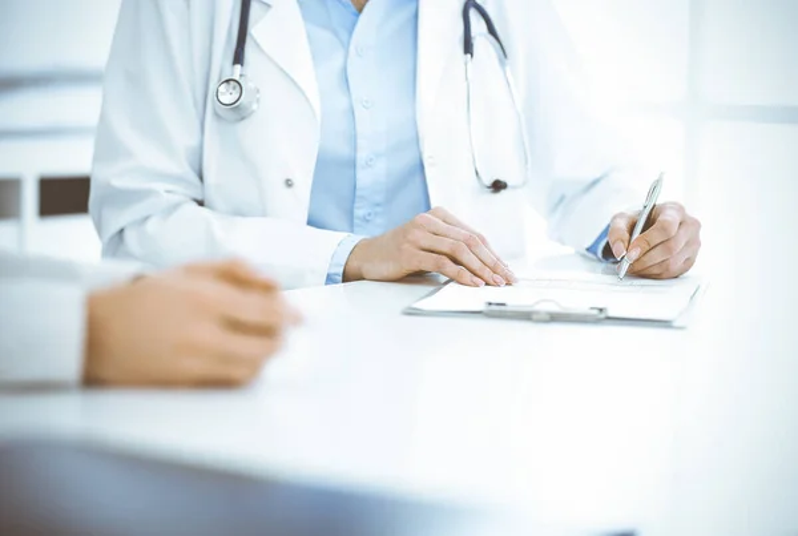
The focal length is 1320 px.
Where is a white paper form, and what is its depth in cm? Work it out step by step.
Position in the image: (573, 295)
Opposite edges: (414, 306), (693, 295)
Size in pixels = sqrt((693 - 414)**2 + (306 - 295)**2) = 279 px
True size ~ 23.2 cm
Distance = focal length * true size / size in pixels = 1320 * 23.2 / 279 = 109.8 cm
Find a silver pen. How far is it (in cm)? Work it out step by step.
Position in the image: (643, 218)
Opposite edges: (619, 278), (663, 173)
Size in pixels = sqrt((663 - 619)**2 + (278 - 173)**2) = 114 px
True size ~ 10.4 cm
Distance = focal length * true size / size in pixels = 1320 * 10.4 / 114 = 120.4 cm
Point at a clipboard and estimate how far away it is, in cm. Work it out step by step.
Position in the image: (559, 313)
Opposite edges: (404, 310), (692, 315)
Size in pixels = sqrt((692 - 404)**2 + (315 - 310)**2) = 288 px
True size ~ 22.0 cm
Distance = focal length * true size / size in pixels = 1320 * 22.0 / 288 = 100.8 cm
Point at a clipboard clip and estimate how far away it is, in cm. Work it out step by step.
Position in the image: (544, 311)
Opposite edges: (483, 309), (607, 315)
Size in pixels = sqrt((607 - 483)**2 + (315 - 309)**2) = 124 px
True size ~ 9.5 cm
Distance = focal length * true size / size in pixels = 1320 * 9.5 / 124 = 101.1 cm
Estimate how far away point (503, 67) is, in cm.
143.8
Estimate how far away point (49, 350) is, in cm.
76.7
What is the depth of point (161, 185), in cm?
129.9
